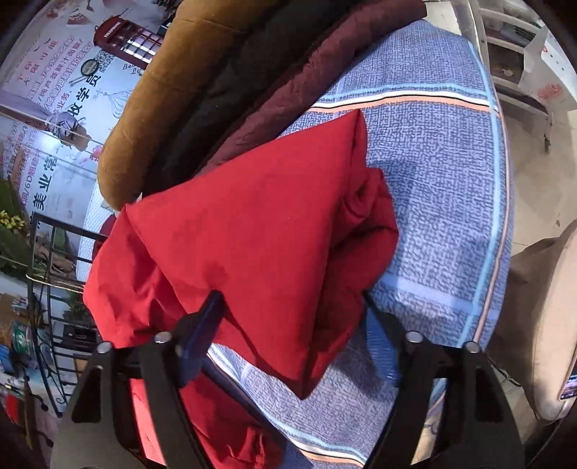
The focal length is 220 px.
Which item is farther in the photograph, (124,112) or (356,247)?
(124,112)

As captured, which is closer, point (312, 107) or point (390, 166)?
point (390, 166)

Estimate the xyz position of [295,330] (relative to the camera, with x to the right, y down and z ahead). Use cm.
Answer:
(0.4, 4.0, 8.8)

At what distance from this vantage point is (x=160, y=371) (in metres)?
0.054

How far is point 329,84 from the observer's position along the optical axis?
0.601ft

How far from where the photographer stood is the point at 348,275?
10.8 cm

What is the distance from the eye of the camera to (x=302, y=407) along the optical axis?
0.439 ft

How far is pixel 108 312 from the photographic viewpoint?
152mm

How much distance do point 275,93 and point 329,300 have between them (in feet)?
0.617

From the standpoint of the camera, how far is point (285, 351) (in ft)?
0.296

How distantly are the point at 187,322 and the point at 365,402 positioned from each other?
0.117 meters

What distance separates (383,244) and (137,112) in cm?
24.9

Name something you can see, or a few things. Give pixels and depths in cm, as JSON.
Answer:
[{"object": "blue-grey checked cloth", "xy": [432, 119], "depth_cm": 11.6}, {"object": "red sleeve", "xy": [273, 224], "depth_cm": 9.4}]

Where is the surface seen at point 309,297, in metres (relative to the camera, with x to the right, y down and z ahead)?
(0.009, 0.025, 0.088)

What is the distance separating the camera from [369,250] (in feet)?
0.357

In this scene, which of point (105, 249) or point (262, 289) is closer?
point (262, 289)

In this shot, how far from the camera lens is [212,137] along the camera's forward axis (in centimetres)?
20.9

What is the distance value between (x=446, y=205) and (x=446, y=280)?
42 mm
